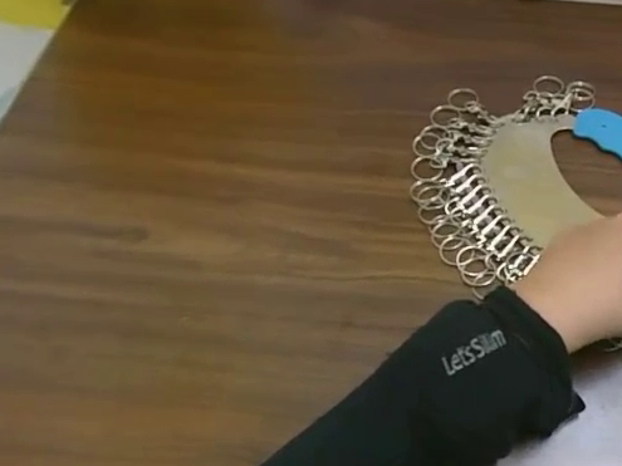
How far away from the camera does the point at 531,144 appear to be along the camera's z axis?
0.45 meters

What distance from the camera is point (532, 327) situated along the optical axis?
27.9cm

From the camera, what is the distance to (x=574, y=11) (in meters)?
0.53

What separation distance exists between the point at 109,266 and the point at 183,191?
7.4 centimetres

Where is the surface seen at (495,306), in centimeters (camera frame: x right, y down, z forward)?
(8.7, 3.8, 30.2)

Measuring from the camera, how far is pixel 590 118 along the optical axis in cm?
45.2

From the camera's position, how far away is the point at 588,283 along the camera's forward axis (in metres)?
0.29

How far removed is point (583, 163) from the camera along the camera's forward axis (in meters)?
0.43

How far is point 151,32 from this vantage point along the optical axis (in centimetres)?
60.7

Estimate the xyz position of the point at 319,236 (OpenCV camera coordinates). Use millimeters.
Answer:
(7, 2, 446)

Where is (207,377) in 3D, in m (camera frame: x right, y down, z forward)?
(-0.059, 0.095, 0.409)

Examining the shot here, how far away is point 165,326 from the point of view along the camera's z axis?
437mm

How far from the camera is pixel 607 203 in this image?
411 mm
